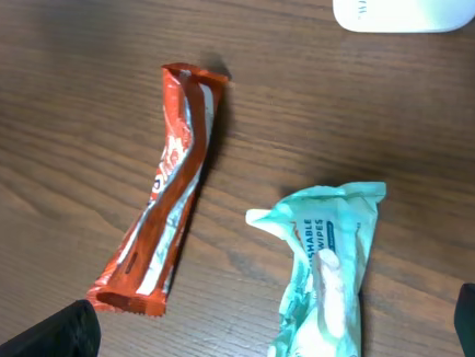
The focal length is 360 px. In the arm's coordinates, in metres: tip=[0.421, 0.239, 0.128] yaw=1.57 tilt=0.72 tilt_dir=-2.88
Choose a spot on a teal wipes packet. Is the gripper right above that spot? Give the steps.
Teal wipes packet: at (322, 218)
Where the gripper would land: (308, 310)
Error right in the image ≈ 0.009 m
Error up in the image ≈ 0.047 m
Image right, in the arm's axes = (cos(yaw), sin(yaw)) = (cos(1.57), sin(1.57)) = (0.001, 1.000)
Image up, in the arm's axes = (-sin(yaw), cos(yaw)) = (-1.000, 0.001)
Move = error right × image right + error up × image up = 0.009 × (0.001, 1.000) + 0.047 × (-1.000, 0.001) = (-0.047, 0.009) m
Target = tip + move = (0.421, 0.239) + (-0.047, 0.009) = (0.374, 0.248) m
Distance to move = √((-0.047)² + 0.009²) = 0.048 m
Lined up (within 0.02 m)? 0.048 ≥ 0.02, so no
